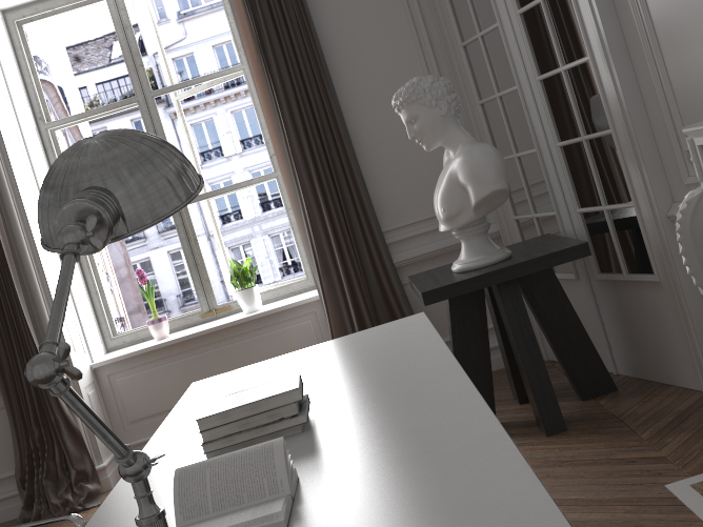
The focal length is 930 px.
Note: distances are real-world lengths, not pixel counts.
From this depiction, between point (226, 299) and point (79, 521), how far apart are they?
6943mm

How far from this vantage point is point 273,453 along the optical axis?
1.82m

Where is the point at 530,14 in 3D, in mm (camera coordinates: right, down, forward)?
(846, -1174, 4307)

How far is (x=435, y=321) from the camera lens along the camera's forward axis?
17.9ft

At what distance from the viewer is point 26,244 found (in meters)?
5.37

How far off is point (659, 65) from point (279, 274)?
5.77m

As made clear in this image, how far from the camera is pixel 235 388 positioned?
310 cm

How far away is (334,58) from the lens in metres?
5.34

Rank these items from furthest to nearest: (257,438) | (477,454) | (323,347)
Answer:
(323,347)
(257,438)
(477,454)

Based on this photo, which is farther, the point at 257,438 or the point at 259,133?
the point at 259,133

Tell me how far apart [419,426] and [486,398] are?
8.01 feet

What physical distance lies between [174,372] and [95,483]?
0.82m

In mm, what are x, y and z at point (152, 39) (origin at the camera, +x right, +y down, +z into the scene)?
(-1912, -2147, 8783)

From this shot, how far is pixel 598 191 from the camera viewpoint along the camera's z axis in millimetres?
4242

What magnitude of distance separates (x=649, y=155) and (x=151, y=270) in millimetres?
5995

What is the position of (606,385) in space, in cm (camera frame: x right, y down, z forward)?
(119, 56, 438)

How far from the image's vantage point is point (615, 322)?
4505mm

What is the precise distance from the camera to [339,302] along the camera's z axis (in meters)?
5.33

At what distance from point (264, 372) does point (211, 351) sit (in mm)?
2655

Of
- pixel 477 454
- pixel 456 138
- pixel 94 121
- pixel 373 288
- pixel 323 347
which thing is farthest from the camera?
pixel 94 121

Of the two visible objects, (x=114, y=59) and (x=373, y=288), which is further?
(x=114, y=59)

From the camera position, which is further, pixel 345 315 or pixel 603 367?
pixel 345 315

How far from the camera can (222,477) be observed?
1813 millimetres
